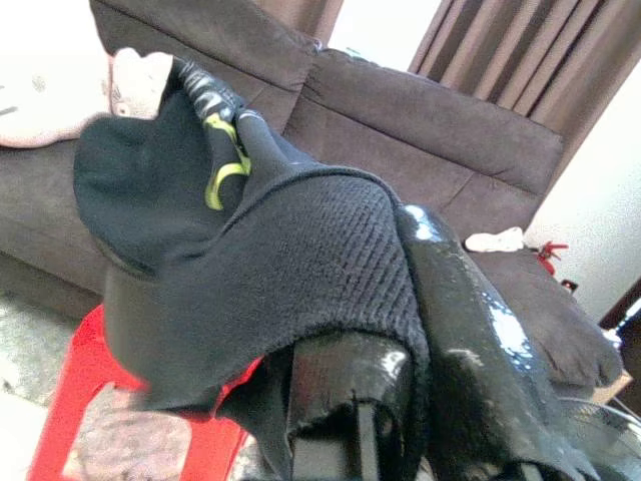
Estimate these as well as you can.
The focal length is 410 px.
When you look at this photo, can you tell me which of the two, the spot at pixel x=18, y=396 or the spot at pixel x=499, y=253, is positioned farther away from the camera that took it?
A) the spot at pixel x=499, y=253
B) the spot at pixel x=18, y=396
A
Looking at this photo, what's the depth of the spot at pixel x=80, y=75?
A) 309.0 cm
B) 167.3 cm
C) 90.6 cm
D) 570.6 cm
C
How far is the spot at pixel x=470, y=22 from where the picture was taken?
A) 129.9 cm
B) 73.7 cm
A
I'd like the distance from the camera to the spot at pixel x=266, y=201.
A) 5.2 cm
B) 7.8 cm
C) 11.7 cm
B
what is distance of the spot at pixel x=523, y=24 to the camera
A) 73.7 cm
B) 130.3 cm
B
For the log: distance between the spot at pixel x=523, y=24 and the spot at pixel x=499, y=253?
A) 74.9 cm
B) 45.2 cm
A
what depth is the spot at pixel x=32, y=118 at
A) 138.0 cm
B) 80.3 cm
B
